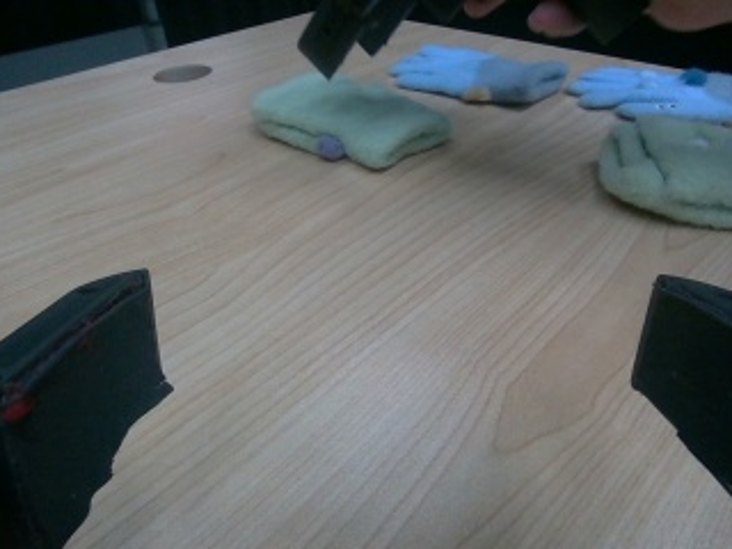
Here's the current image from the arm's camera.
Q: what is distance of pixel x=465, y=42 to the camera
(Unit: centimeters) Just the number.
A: 46.1
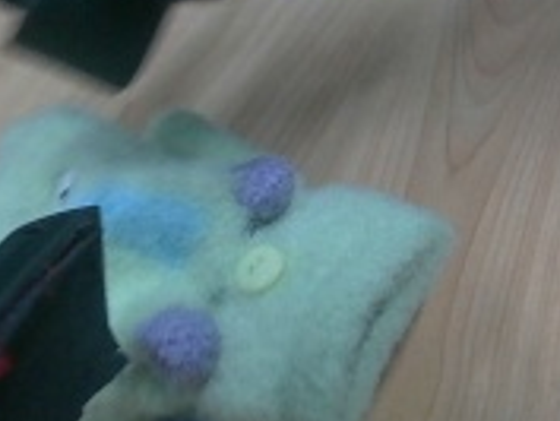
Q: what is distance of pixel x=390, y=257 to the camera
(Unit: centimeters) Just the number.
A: 13.7
